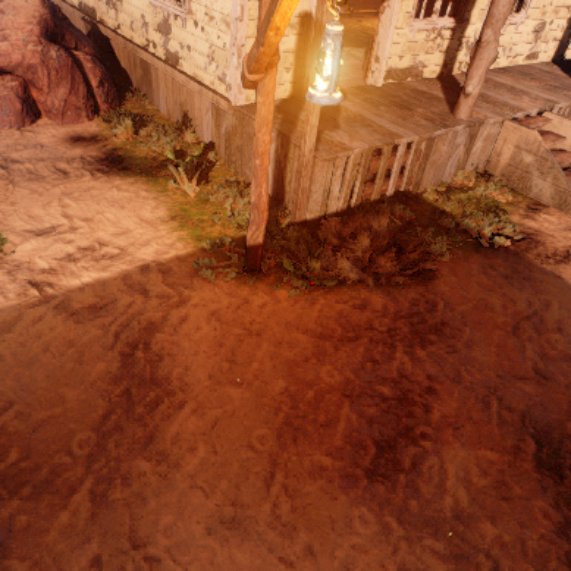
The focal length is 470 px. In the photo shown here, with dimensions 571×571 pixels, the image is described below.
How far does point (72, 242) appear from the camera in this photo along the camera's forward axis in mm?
5616

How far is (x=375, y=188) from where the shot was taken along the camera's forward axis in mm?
6899

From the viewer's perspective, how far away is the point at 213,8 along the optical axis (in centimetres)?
667

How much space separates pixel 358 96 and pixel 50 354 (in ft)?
20.2

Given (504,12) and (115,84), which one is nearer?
(504,12)

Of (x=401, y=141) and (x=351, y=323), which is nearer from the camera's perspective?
(x=351, y=323)

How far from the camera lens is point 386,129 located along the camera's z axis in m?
6.76

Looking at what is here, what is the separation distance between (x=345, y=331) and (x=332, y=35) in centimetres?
284

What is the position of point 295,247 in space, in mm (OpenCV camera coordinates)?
(116, -466, 6023)

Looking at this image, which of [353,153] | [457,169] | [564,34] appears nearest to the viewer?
[353,153]

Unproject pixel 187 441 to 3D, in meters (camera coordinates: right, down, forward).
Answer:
(-0.79, 1.25, 3.65)

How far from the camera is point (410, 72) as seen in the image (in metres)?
8.82

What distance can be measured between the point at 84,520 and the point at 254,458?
1279 millimetres

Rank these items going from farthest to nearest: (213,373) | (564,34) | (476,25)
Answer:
(564,34)
(476,25)
(213,373)

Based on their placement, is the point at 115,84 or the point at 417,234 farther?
the point at 115,84

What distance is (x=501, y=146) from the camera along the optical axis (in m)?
8.07

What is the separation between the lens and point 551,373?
4739 mm

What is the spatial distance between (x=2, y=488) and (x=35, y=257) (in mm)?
2895

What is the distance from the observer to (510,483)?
12.1ft

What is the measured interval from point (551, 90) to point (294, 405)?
8590 millimetres

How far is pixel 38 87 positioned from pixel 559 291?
8.54m

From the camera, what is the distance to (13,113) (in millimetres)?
8008

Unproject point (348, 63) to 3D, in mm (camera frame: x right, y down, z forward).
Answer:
(1201, -4275, 9505)
